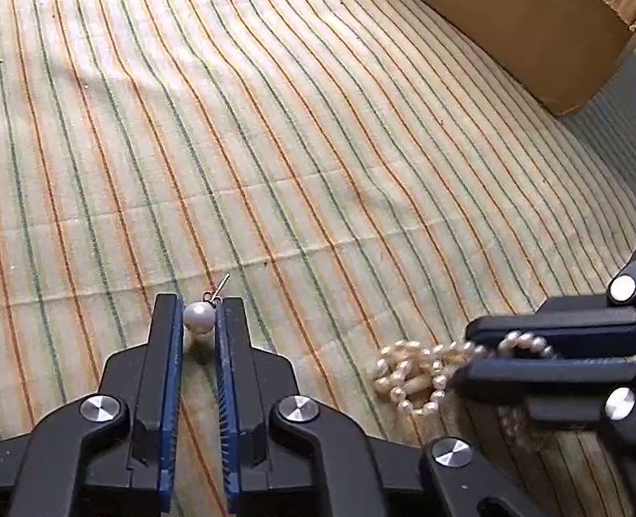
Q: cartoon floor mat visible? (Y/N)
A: N
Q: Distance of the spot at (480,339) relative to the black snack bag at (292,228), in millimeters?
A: no black snack bag in this image
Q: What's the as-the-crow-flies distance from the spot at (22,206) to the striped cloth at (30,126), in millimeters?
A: 32
